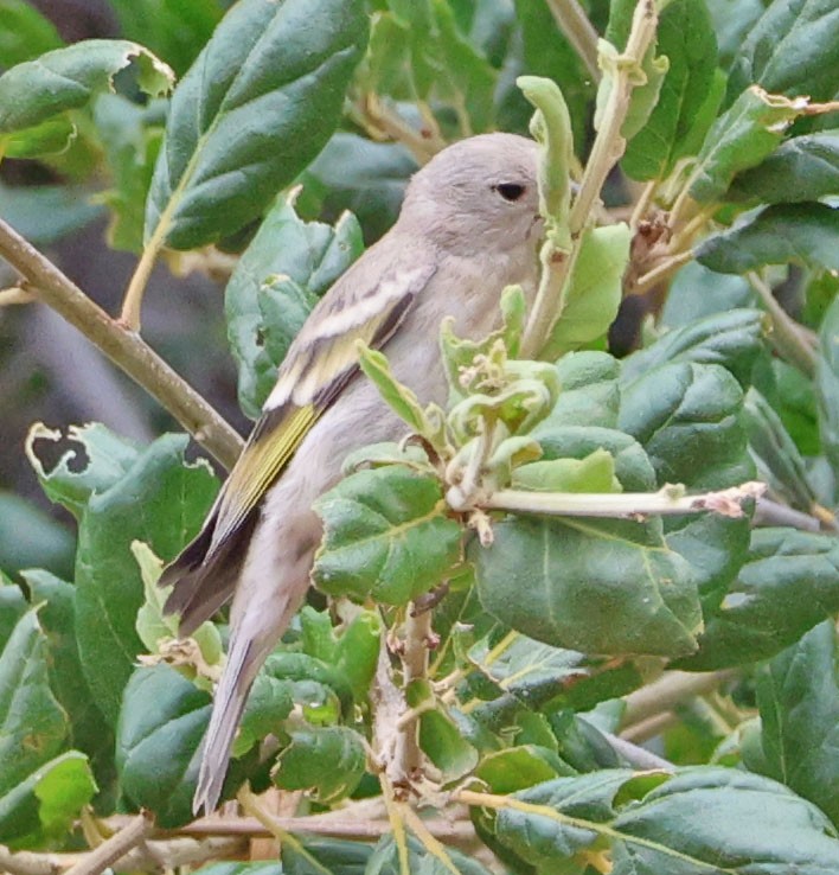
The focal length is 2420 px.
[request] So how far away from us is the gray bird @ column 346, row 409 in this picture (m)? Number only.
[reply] 0.415
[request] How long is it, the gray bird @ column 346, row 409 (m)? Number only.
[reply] 0.127
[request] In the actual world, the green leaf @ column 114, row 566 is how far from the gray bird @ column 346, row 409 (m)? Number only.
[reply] 0.068
